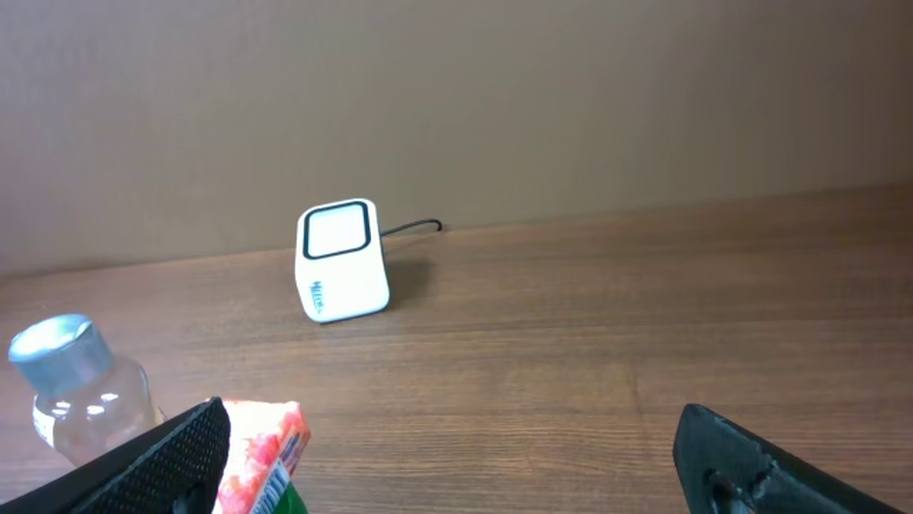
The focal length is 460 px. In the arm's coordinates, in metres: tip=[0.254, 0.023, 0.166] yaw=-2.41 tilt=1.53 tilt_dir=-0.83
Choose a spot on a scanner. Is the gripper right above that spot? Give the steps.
Scanner: at (340, 260)
Where the gripper would land: below the picture
Offset right in the picture ≈ -0.134 m
Offset up in the picture ≈ 0.342 m
Picture right, in the arm's axes = (cos(yaw), sin(yaw)) = (cos(-2.41), sin(-2.41)) = (-0.744, -0.668)
Picture up, in the arm's axes = (-sin(yaw), cos(yaw)) = (0.668, -0.744)
Move = offset right × picture right + offset up × picture up = -0.134 × (-0.744, -0.668) + 0.342 × (0.668, -0.744) = (0.328, -0.165) m
New position = tip + move = (0.254, 0.023) + (0.328, -0.165) = (0.582, -0.142) m
Length of the move = √(0.328² + (-0.165)²) = 0.367 m
Lined up (within 0.02 m)? 0.367 ≥ 0.02, so no
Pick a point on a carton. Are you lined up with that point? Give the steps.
Carton: at (257, 450)
Where the gripper would land: below the picture
Offset right in the picture ≈ -0.094 m
Offset up in the picture ≈ 0.066 m
Picture right, in the arm's axes = (cos(yaw), sin(yaw)) = (cos(-2.41), sin(-2.41)) = (-0.744, -0.668)
Picture up, in the arm's axes = (-sin(yaw), cos(yaw)) = (0.668, -0.744)
Move = offset right × picture right + offset up × picture up = -0.094 × (-0.744, -0.668) + 0.066 × (0.668, -0.744) = (0.114, 0.014) m
New position = tip + move = (0.254, 0.023) + (0.114, 0.014) = (0.368, 0.037) m
Length of the move = √(0.114² + 0.014²) = 0.115 m
Lined up (within 0.02 m)? 0.115 ≥ 0.02, so no
